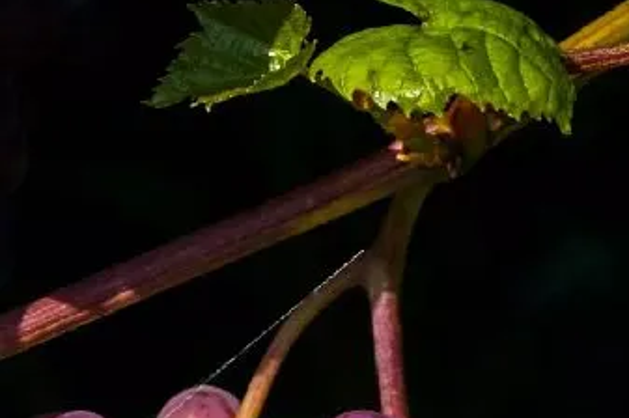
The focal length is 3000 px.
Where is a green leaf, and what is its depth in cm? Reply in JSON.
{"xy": [450, 58], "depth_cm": 40.1}
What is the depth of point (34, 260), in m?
0.550
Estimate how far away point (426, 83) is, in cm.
39.6
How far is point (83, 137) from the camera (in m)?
0.552
